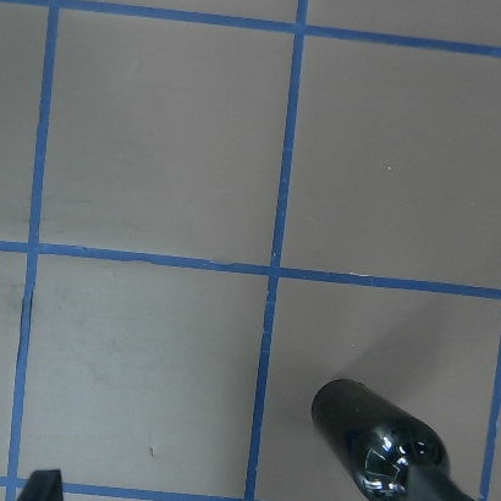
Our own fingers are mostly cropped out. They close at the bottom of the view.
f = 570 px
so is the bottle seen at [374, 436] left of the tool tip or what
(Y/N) N
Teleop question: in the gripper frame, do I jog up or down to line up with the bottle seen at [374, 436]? down
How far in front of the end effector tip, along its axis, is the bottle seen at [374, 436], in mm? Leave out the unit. 251
